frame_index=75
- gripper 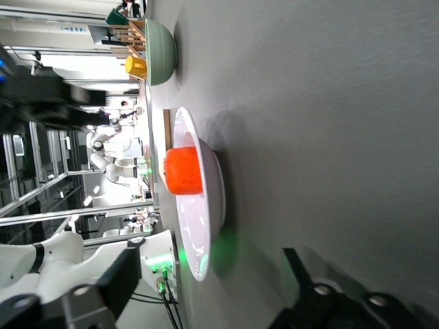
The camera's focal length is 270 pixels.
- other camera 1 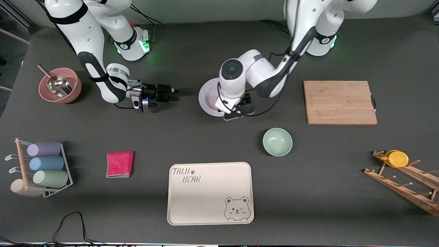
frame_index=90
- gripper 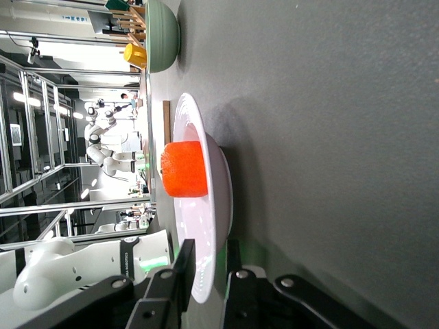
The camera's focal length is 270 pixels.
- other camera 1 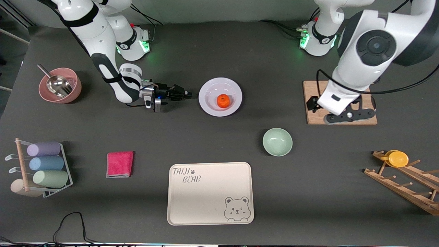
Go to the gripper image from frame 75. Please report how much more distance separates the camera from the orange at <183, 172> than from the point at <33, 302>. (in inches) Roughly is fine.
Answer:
8 inches.
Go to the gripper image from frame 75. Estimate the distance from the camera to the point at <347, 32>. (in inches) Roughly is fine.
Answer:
5 inches.
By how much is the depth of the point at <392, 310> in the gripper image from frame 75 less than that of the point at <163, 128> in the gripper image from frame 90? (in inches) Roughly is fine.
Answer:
24 inches.
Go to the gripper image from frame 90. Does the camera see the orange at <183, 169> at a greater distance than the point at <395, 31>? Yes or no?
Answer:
Yes.
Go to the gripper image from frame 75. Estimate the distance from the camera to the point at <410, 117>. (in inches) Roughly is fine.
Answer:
4 inches.
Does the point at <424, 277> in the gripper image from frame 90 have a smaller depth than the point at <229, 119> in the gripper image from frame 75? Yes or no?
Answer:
Yes.
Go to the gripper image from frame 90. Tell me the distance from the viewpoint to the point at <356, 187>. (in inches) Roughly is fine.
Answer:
4 inches.
